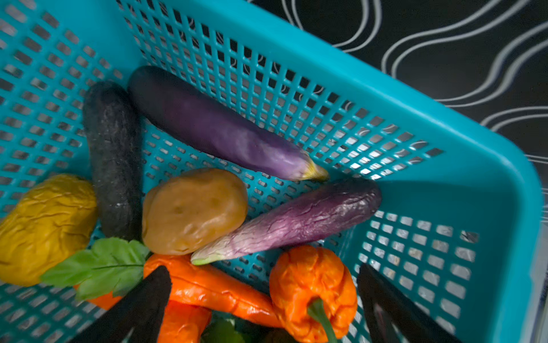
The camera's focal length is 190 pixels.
Query: Looking from the bottom of the picture upward, is the brown potato seen earlier than the smooth purple eggplant at x=213, y=124?
a. yes
b. no
Result: a
Query: On a mirror-reversed display of this view, which side of the smooth purple eggplant at x=213, y=124 would the bumpy orange pepper at x=311, y=282 show up on, left or right?
a. right
b. left
Result: b
Query: Which way, right or left in the image, would the smooth purple eggplant at x=213, y=124 be shoved if the wrinkled purple eggplant at x=296, y=219 were pushed straight into it?
a. right
b. left
Result: b
